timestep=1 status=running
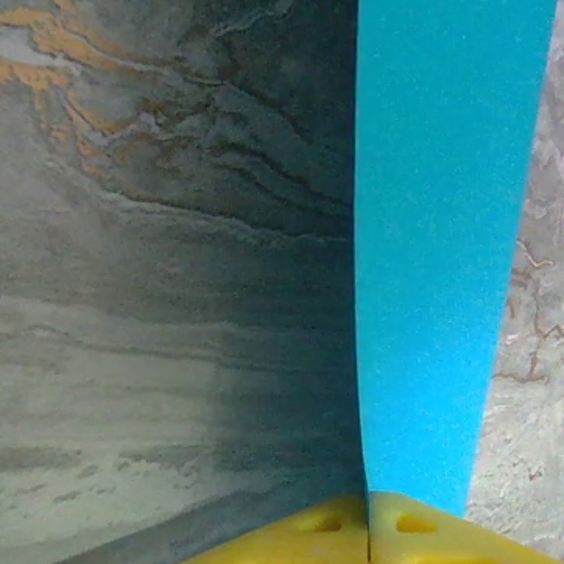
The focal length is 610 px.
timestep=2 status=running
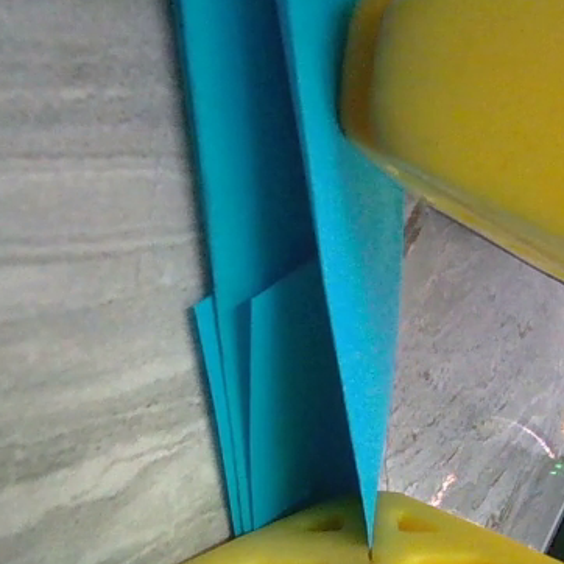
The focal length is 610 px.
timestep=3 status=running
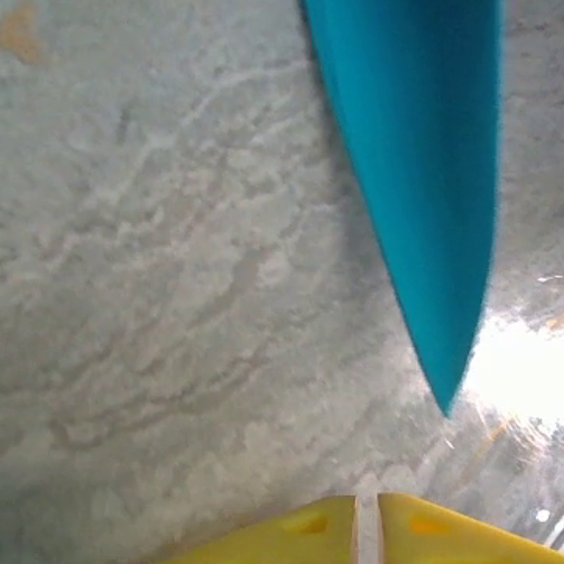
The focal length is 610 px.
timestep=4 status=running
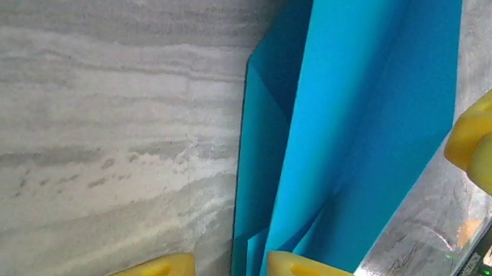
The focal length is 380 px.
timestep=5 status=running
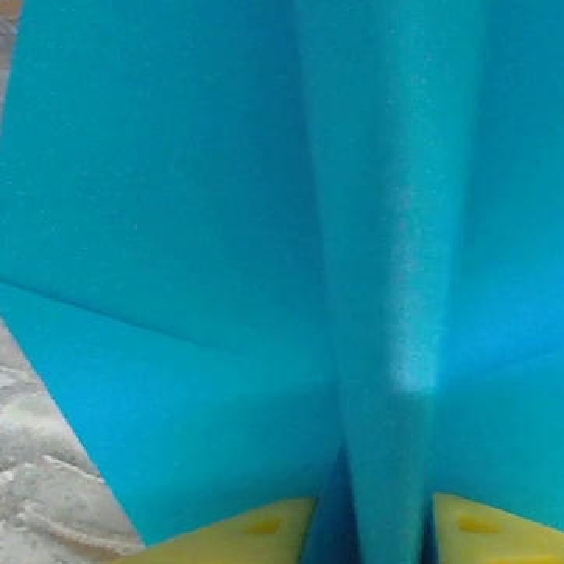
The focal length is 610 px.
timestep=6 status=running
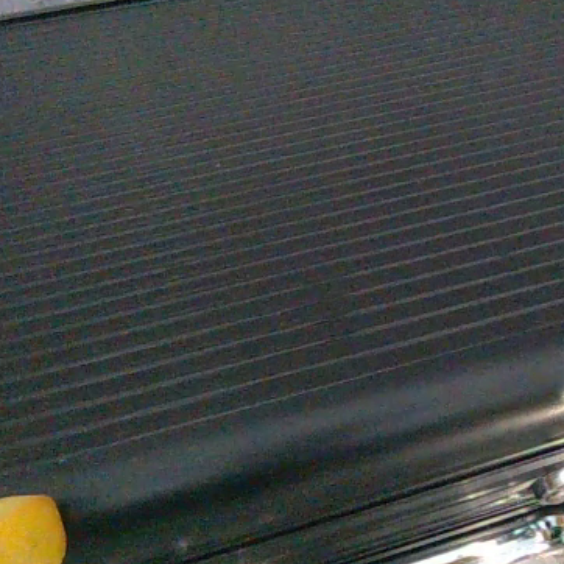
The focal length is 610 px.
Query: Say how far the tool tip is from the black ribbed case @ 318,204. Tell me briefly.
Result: About 0.07 metres from the black ribbed case @ 318,204.
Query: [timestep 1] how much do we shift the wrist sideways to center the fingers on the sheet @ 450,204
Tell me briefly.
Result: Best guess: 0.02 metres to the right.
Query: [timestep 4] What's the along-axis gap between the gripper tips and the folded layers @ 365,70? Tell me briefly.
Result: 0.03 metres or so.
